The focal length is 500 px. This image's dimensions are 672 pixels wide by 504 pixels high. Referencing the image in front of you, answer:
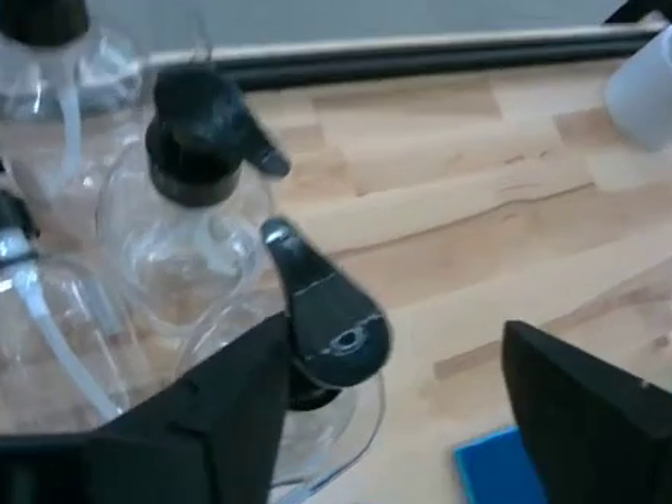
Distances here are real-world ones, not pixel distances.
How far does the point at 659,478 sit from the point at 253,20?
1.57 m

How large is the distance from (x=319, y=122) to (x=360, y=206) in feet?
0.24

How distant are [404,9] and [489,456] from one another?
1.61 meters

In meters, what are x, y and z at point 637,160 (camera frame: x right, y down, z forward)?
(0.293, -0.089, 0.463)

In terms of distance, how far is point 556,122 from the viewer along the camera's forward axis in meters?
0.45

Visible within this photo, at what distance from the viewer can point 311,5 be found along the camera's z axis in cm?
151.5

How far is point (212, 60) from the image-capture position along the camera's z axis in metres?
0.35

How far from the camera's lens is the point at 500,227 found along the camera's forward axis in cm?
39.2

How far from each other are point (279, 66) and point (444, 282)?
0.20 meters

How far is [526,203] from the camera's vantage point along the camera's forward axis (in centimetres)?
40.8

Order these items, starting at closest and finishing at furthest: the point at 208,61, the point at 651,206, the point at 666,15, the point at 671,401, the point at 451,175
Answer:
the point at 671,401 → the point at 208,61 → the point at 451,175 → the point at 651,206 → the point at 666,15

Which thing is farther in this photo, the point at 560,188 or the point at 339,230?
the point at 560,188

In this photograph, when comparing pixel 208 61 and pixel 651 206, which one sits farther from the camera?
pixel 651 206

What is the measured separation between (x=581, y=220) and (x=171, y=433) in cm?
43.1

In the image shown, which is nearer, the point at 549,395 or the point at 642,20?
the point at 549,395

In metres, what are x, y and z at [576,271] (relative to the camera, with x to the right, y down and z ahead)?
(0.200, 0.016, 0.399)

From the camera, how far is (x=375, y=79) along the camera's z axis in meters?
0.41

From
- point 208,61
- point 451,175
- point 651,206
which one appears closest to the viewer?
point 208,61

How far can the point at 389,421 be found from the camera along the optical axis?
318mm

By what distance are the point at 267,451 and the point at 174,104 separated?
0.09 m

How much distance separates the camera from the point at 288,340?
0.351 ft

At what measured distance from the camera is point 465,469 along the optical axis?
1.020 ft

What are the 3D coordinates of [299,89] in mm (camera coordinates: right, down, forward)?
(-28, -126, 383)
